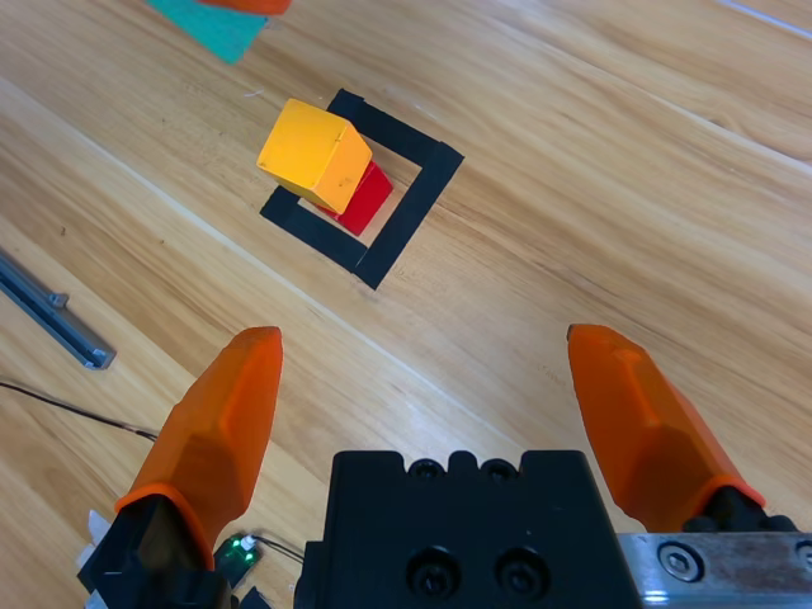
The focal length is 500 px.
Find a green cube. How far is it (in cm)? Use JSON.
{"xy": [209, 27], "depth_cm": 37.0}
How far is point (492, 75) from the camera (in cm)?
31.7
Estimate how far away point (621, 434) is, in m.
0.11
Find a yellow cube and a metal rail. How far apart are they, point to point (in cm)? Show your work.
Yellow cube: at (315, 154), depth ~ 25.0 cm
Metal rail: at (50, 311), depth ~ 35.8 cm
Gap across the image ~ 22.7 cm
Depth gap = 35.8 - 25.0 = 10.8 cm
Straight-line distance = sqrt(gap across the image**2 + depth gap**2) = sqrt(22.7**2 + 10.8**2) = 25.1 cm
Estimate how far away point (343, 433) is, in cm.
31.4
